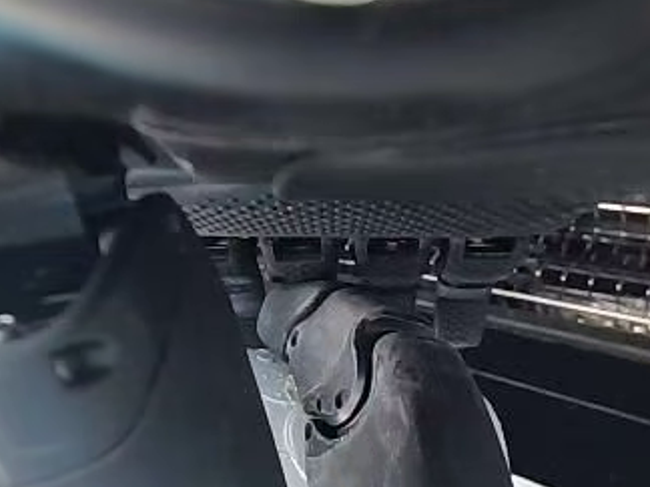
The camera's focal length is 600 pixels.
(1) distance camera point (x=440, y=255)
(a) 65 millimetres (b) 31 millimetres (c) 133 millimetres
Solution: c
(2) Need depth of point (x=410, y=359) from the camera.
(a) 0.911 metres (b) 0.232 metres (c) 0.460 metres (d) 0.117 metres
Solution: d
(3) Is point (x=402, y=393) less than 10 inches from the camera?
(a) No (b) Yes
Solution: b
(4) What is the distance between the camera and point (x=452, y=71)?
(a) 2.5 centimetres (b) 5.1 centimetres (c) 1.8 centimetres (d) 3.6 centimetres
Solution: b
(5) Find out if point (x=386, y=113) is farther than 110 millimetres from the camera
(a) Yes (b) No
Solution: b
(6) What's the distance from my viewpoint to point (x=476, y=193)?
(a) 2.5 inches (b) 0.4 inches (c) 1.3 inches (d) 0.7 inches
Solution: a
